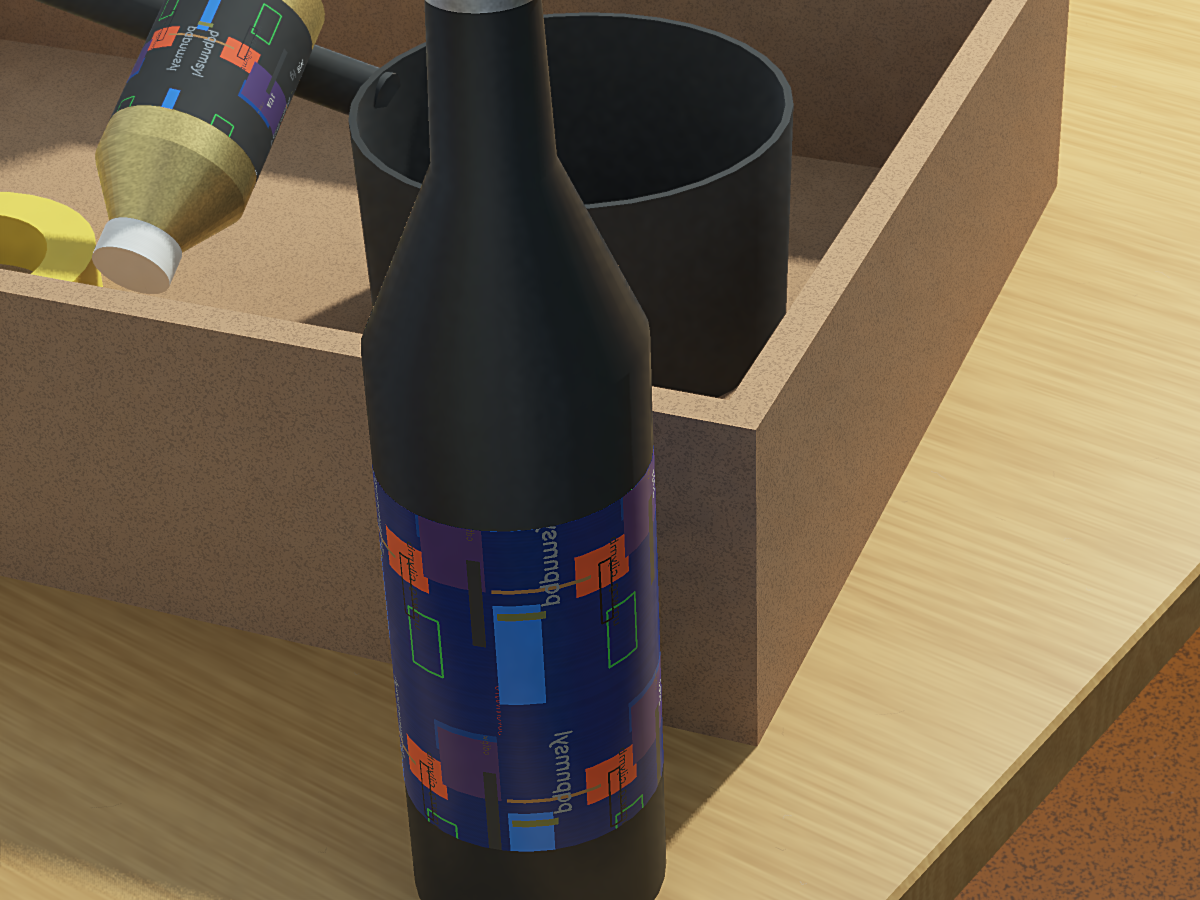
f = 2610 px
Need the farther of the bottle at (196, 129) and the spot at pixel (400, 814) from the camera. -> The bottle at (196, 129).
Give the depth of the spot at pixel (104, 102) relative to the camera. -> 123.6 cm.
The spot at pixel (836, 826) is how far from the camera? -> 79.8 cm.
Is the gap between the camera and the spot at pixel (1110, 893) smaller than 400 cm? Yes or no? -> Yes.
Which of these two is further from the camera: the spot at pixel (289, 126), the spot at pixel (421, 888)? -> The spot at pixel (289, 126).
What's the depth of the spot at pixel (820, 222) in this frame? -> 111.1 cm.
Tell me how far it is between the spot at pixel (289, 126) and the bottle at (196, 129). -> 25.7 cm.
